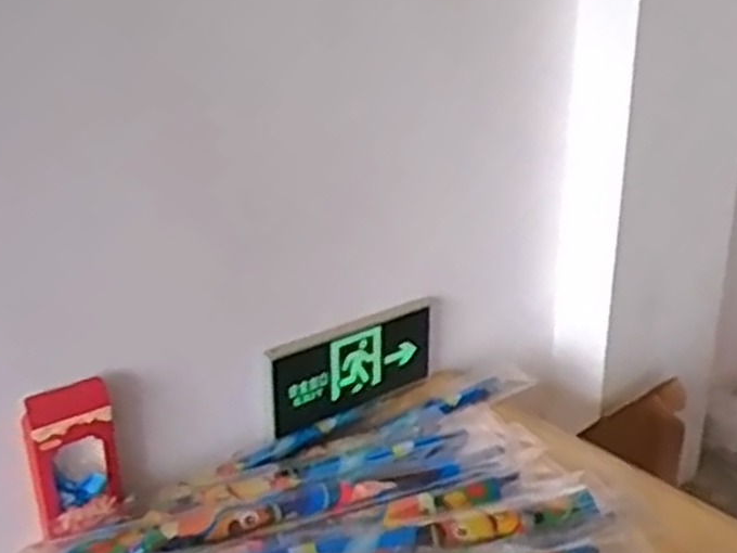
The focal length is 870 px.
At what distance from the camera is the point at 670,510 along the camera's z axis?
4.177 feet

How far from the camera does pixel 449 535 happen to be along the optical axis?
1132 mm

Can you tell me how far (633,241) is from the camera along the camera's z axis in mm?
2012

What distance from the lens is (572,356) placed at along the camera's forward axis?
81.97 inches

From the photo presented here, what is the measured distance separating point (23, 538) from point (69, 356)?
251 millimetres

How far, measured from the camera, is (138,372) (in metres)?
1.34

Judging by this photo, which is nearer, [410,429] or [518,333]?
[410,429]

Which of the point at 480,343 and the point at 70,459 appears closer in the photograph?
the point at 70,459

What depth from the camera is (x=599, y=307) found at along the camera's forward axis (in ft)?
6.80

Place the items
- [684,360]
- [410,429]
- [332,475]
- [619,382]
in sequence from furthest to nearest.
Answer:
[684,360] > [619,382] > [410,429] > [332,475]

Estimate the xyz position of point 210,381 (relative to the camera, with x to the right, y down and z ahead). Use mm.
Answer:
(-270, 179, 1494)

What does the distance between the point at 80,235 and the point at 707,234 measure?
1.66 metres

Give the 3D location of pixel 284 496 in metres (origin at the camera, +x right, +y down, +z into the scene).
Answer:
(-0.115, 0.302, 1.203)

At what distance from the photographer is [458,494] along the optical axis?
1234 mm

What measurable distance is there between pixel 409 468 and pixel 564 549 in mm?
260

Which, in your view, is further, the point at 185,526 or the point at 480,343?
the point at 480,343

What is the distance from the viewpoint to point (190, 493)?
121.8cm

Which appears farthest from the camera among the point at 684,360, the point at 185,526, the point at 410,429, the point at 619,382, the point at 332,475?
the point at 684,360

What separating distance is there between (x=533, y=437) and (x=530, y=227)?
81.0 cm

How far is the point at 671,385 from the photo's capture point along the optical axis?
6.766 feet

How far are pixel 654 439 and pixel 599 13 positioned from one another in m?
0.97

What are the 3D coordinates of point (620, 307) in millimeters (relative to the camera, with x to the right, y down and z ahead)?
(605, 74, 2068)

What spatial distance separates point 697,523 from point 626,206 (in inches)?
35.50
